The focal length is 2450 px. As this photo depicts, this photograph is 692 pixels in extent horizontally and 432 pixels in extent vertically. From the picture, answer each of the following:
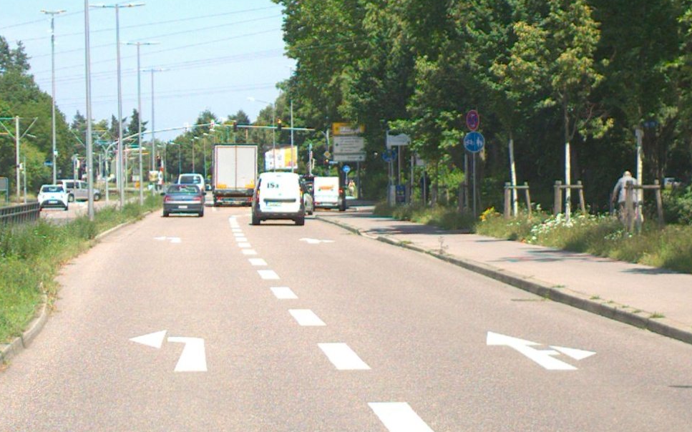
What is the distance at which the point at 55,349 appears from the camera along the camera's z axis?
845 inches

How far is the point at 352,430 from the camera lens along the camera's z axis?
48.0 ft

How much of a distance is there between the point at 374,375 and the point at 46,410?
11.5 feet

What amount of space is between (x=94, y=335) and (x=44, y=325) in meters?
0.81

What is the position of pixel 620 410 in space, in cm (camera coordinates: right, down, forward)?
(178, 126, 1606)

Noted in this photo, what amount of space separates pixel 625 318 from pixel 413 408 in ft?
37.2

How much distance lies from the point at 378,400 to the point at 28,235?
21.5 metres

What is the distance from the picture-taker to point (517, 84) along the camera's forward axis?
202ft

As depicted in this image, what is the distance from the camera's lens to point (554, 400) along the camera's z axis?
1677 cm

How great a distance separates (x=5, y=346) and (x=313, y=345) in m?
4.32

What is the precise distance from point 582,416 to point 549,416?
0.69 feet

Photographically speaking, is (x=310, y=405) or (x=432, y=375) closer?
(x=310, y=405)

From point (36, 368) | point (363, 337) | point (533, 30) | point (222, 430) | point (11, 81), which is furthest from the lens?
point (533, 30)

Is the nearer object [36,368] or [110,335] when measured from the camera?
[36,368]

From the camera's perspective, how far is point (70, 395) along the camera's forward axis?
17.0 meters

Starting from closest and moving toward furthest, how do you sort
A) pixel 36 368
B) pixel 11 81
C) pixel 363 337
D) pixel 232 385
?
1. pixel 232 385
2. pixel 36 368
3. pixel 363 337
4. pixel 11 81

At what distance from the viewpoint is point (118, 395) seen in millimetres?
16964

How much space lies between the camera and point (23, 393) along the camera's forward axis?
1706 centimetres

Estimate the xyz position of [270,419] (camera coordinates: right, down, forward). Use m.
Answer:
(-0.47, 1.26, 15.26)

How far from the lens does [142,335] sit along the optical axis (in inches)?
923

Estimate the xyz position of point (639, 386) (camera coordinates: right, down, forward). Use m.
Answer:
(2.12, 1.23, 17.86)

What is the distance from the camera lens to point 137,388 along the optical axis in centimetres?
1760
